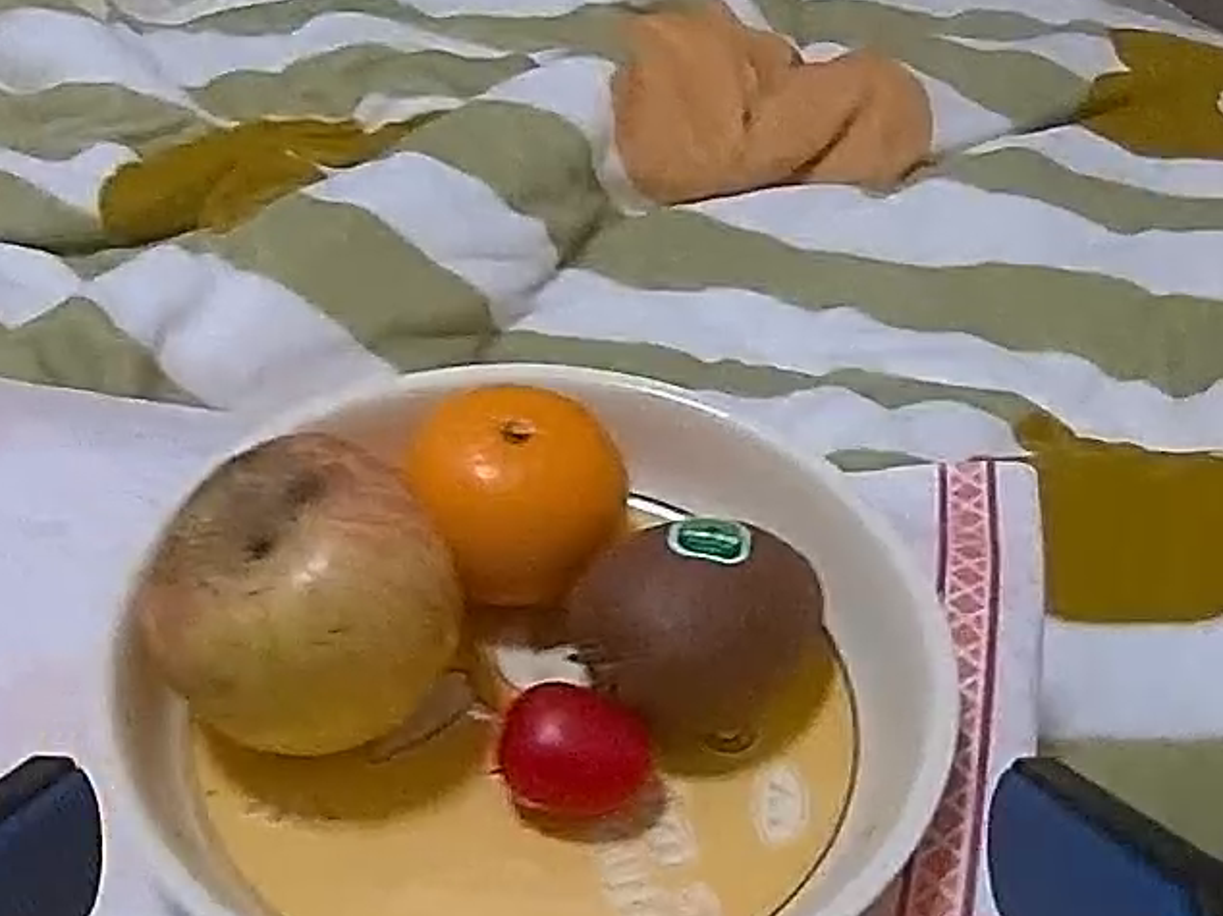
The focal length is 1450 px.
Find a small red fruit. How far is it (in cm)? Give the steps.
Pixel: (570, 751)
Edges: (498, 736), (652, 770)
Apparent span = sqrt((652 - 498)^2 + (770 - 736)^2) = 158 px
Physical span ≈ 3.5 cm
Distance = focal length * physical span / apparent span = 1450 * 3.5 / 158 = 32.1 cm
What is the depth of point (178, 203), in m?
0.84
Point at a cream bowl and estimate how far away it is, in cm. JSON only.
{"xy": [903, 577], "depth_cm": 34.1}
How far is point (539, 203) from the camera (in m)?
0.83
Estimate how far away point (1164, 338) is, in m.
0.75
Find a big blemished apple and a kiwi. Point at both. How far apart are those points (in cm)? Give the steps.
Big blemished apple: pixel (303, 598), depth ≈ 29.5 cm
Kiwi: pixel (693, 627), depth ≈ 32.1 cm
Difference across the image ≈ 8.4 cm
Depth difference = 32.1 - 29.5 = 2.6 cm
Distance = sqrt(difference across the image^2 + depth difference^2) = sqrt(8.4^2 + 2.6^2) = 8.8 cm
